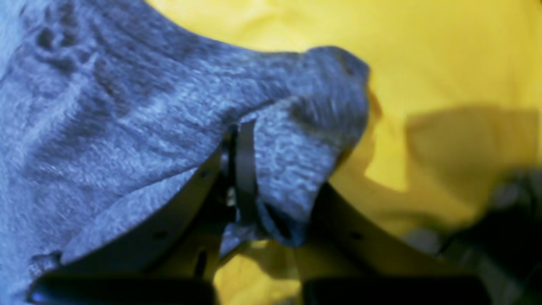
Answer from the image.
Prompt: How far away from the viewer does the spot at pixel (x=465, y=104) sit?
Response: Around 0.125 m.

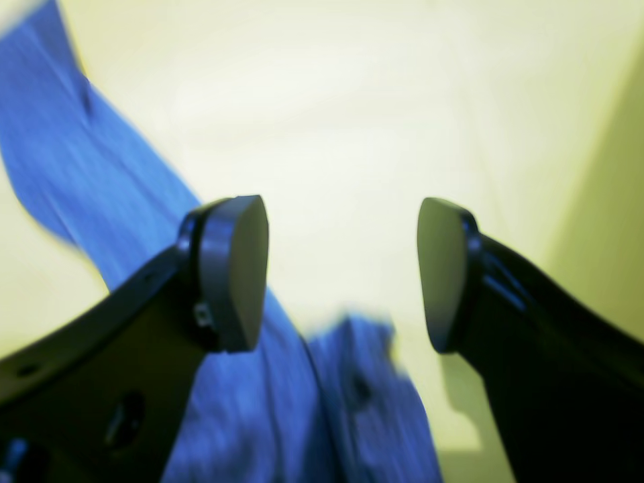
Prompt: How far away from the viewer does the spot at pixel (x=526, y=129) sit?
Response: Around 0.240 m.

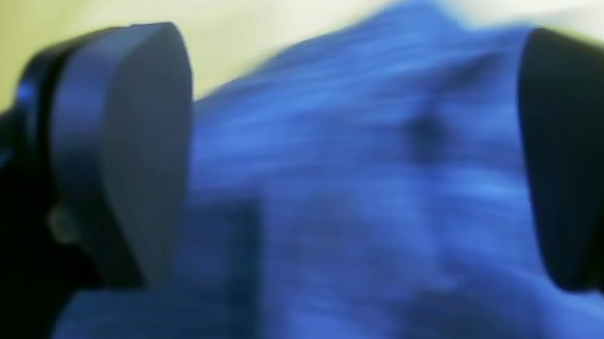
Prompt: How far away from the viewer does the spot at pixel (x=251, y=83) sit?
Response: Around 0.208 m.

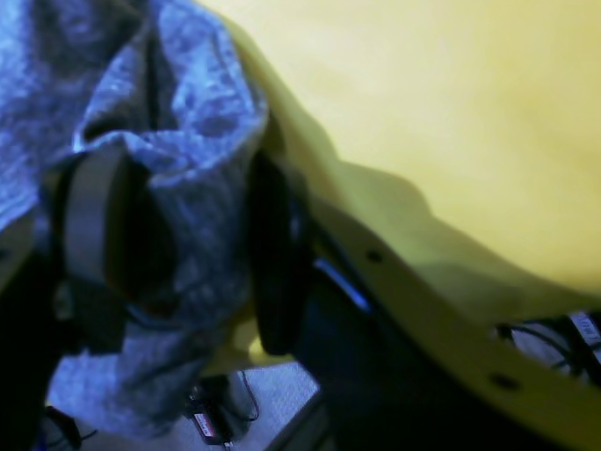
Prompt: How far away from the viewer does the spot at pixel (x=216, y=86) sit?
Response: Around 0.113 m.

